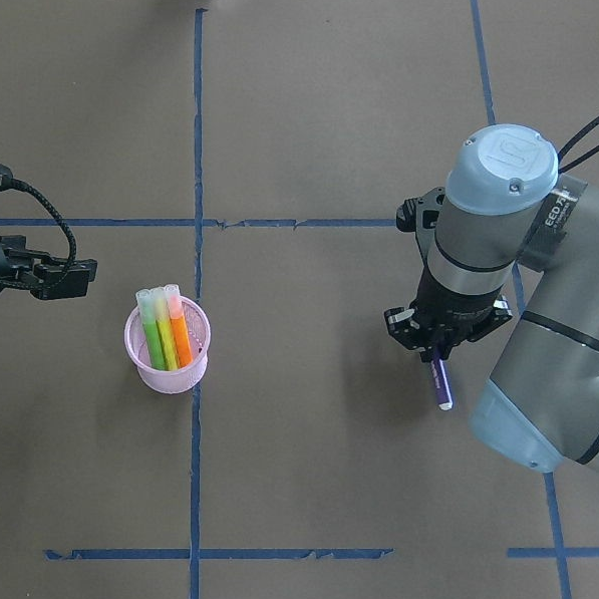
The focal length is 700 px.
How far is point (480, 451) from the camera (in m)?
0.797
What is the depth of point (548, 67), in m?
0.987
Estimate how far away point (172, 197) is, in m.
0.908
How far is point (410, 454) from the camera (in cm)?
79.6
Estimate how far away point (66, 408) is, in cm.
81.3
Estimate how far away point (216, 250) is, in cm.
88.6
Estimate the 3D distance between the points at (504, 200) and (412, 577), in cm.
43.0
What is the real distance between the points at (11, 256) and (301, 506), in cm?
41.1
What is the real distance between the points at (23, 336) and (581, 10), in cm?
91.5
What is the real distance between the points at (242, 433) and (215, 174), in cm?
34.3
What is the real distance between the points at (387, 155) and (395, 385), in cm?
31.7
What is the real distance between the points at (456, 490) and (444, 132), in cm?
46.9
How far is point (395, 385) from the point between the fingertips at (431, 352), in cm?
5.9
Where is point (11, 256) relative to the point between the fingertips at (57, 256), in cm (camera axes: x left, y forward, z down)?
2.1, -9.2, 0.7
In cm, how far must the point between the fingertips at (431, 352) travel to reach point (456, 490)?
15.8
